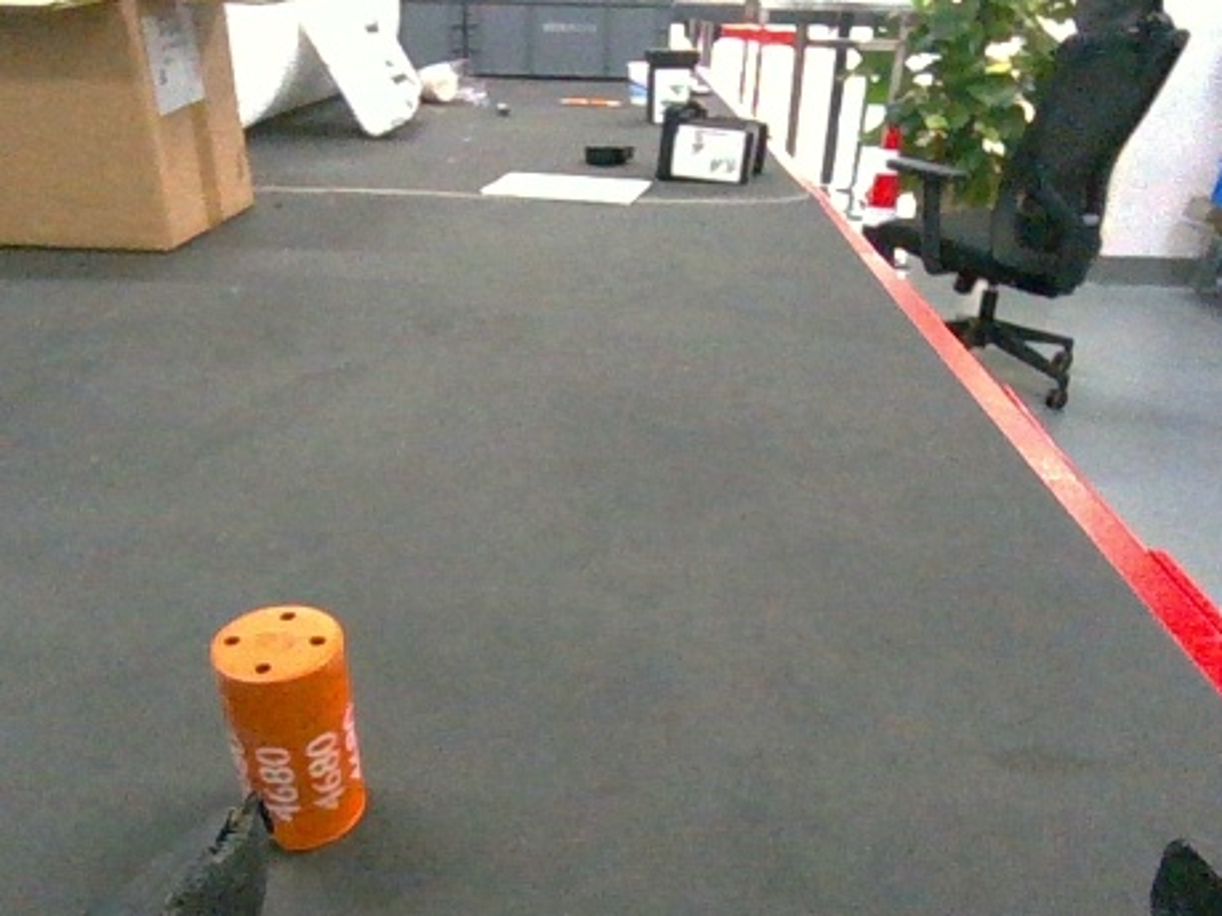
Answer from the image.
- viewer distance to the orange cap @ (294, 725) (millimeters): 363
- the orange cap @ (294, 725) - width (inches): 1.7
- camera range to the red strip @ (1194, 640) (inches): 21.1
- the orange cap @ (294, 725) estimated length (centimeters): 9.1
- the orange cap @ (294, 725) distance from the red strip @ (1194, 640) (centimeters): 44.2
